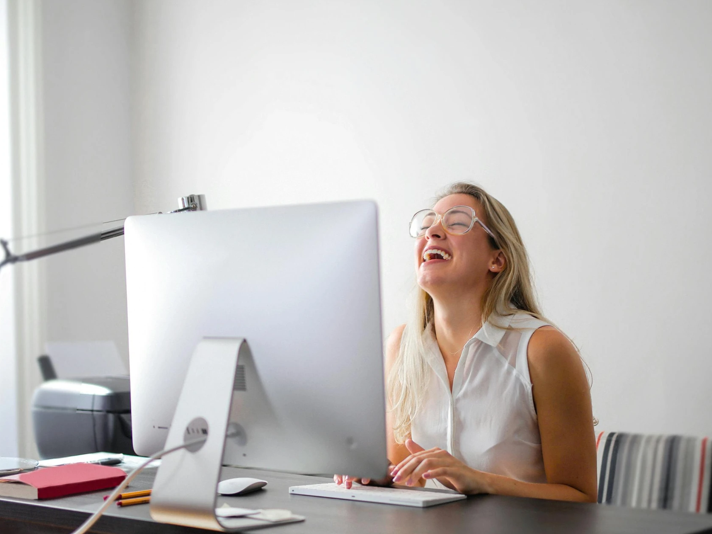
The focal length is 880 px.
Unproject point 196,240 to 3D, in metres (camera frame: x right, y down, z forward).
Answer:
(-0.25, -0.04, 1.39)

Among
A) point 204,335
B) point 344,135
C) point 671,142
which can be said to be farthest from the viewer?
point 344,135

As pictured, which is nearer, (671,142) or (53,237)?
(671,142)

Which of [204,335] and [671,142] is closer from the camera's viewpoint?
[204,335]

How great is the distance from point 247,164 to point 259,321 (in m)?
2.33

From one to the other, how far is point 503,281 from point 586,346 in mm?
800

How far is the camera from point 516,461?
1847 mm

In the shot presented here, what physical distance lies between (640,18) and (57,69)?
7.56ft

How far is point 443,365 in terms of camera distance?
199 cm

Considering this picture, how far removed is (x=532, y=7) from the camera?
2.84m

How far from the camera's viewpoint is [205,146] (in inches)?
146

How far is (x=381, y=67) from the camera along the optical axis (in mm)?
3214

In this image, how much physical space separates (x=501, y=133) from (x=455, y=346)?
3.64 feet

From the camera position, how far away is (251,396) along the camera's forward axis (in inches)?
52.8

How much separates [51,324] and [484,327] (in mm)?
2193

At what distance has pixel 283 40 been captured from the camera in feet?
11.5

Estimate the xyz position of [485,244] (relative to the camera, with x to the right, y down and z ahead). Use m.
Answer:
(0.31, -0.05, 2.06)

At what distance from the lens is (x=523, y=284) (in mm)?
2086

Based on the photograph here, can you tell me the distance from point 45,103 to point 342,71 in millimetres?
1228

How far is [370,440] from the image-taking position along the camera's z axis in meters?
1.27

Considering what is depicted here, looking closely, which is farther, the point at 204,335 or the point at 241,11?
the point at 241,11

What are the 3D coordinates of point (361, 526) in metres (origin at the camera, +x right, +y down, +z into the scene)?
(0.01, 0.36, 1.23)

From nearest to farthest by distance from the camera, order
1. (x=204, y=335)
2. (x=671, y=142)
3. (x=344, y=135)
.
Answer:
1. (x=204, y=335)
2. (x=671, y=142)
3. (x=344, y=135)
